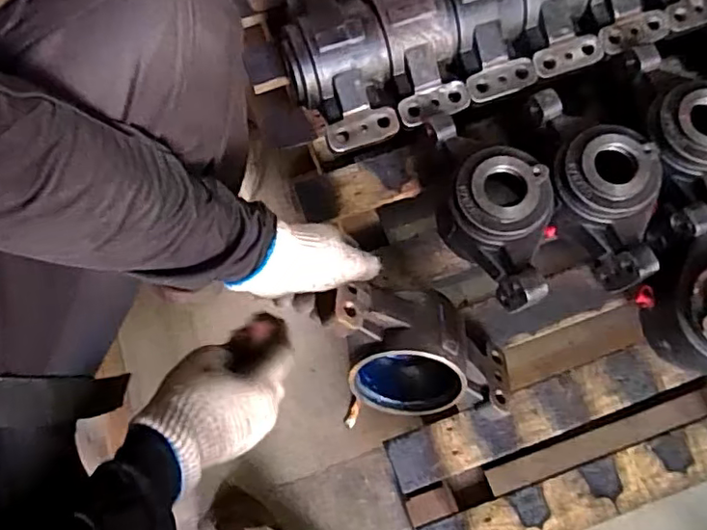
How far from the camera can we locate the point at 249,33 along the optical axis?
0.780 metres

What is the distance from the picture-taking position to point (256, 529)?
0.631 metres

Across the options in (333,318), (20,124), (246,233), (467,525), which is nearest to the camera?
(20,124)

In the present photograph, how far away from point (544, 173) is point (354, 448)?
1.285 feet

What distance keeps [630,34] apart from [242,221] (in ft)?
1.741

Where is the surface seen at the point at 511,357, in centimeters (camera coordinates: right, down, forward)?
(20.3, 12.0, 76.8)

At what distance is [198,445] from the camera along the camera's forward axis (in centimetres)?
41.3

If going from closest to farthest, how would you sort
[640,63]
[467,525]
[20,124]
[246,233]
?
[20,124] → [246,233] → [467,525] → [640,63]

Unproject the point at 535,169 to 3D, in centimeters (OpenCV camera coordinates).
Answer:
(18.6, -9.8, 61.7)

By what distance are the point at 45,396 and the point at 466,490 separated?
440 mm

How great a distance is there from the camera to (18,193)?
313 millimetres

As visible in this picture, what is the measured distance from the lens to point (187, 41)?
0.363 m

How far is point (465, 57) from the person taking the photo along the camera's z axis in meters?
0.685

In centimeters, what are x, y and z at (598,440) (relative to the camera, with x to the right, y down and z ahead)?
(28.8, 20.9, 70.7)

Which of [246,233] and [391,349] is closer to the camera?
[246,233]

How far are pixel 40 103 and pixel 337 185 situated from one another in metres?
0.425

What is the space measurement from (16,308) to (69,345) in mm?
48

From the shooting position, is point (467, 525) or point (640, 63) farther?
point (640, 63)

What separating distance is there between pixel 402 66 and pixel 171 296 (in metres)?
0.399

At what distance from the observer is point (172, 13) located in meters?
0.348

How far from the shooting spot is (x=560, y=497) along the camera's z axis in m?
0.619

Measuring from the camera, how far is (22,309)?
0.390 metres

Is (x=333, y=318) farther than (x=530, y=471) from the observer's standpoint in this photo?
No
